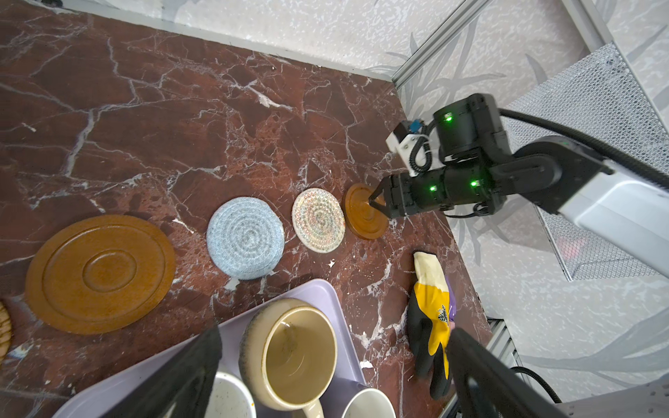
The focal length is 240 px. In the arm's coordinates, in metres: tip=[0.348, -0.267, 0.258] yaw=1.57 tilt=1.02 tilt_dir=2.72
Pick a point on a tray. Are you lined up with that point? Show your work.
Tray: pixel (103, 395)
Spot straight below the gripper: (216, 330)
Offset right in the picture ≈ -0.087 m
Offset up in the picture ≈ -0.048 m
Picture right, in the arm's axes = (cos(yaw), sin(yaw)) = (cos(1.57), sin(1.57)) = (0.001, 1.000)
Picture up, in the arm's axes = (-sin(yaw), cos(yaw)) = (-1.000, 0.001)
Move = offset right × picture right + offset up × picture up = -0.087 × (0.001, 1.000) + (-0.048) × (-1.000, 0.001) = (0.048, -0.087) m
Goal = tip + move = (0.348, -0.267) + (0.048, -0.087) = (0.396, -0.354) m
Distance to move = √(0.048² + (-0.087)²) = 0.099 m
Lined up (within 0.02 m)? 0.099 ≥ 0.02, so no
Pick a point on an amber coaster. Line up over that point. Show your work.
Amber coaster: pixel (101, 272)
Spot straight below the gripper: (216, 330)
Offset right in the picture ≈ -0.117 m
Offset up in the picture ≈ 0.052 m
Picture right, in the arm's axes = (cos(yaw), sin(yaw)) = (cos(1.57), sin(1.57)) = (0.001, 1.000)
Picture up, in the arm's axes = (-sin(yaw), cos(yaw)) = (-1.000, 0.001)
Move = offset right × picture right + offset up × picture up = -0.117 × (0.001, 1.000) + 0.052 × (-1.000, 0.001) = (-0.052, -0.117) m
Goal = tip + move = (0.348, -0.267) + (-0.052, -0.117) = (0.296, -0.384) m
Distance to move = √((-0.052)² + (-0.117)²) = 0.128 m
Lined up before moving (within 0.02 m)? 0.128 ≥ 0.02, so no
